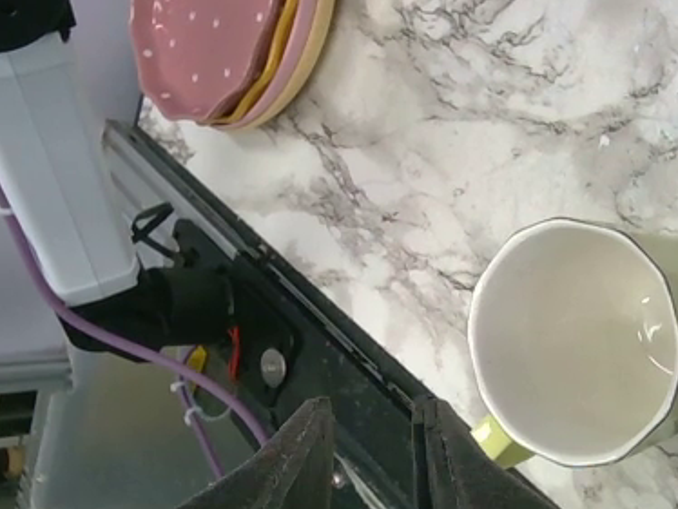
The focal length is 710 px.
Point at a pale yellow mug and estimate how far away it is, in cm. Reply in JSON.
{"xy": [610, 337], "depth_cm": 33.2}
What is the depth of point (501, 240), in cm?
39.7
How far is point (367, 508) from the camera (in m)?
0.480
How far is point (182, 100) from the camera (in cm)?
53.5
